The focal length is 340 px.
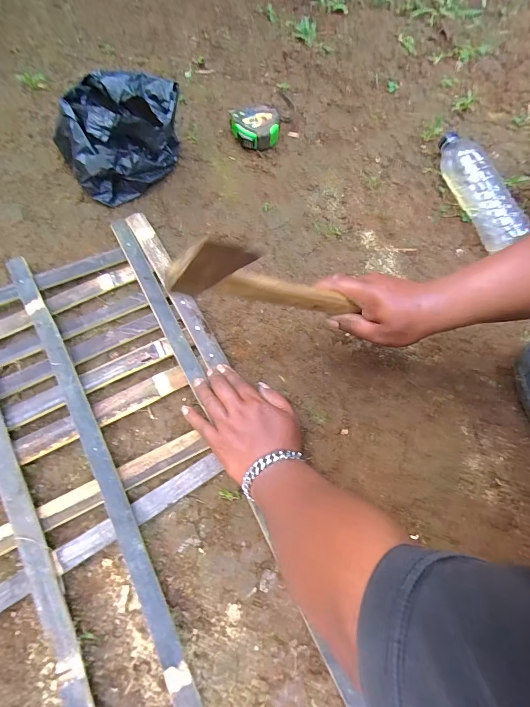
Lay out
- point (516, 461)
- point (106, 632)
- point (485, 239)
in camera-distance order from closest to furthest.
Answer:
1. point (106, 632)
2. point (516, 461)
3. point (485, 239)

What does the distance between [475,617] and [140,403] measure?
15.89 inches

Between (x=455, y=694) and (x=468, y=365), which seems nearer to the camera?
(x=455, y=694)

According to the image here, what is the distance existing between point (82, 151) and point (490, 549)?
2.532ft

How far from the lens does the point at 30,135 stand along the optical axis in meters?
0.614

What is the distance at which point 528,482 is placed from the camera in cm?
44.8

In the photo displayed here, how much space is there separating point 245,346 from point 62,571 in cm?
33.9

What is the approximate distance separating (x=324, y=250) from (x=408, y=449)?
321mm

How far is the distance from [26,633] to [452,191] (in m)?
0.857

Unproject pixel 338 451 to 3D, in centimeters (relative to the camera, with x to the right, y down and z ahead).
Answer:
(9.7, 12.8, 44.9)

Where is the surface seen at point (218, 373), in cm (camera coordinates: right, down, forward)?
(-6.0, 2.6, 44.8)

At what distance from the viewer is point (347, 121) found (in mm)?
643

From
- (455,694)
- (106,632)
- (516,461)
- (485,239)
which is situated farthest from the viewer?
(485,239)

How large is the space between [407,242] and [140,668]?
66.8 centimetres

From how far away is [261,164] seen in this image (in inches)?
23.70

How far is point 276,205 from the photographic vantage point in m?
0.575

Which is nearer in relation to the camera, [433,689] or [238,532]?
[433,689]

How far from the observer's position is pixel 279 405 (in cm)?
42.9

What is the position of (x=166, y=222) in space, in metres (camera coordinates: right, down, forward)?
(-0.160, -0.212, 0.558)

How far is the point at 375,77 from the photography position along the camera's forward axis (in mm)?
678

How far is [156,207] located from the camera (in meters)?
0.566

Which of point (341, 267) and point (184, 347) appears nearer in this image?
point (184, 347)

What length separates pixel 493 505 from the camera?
44.0 centimetres
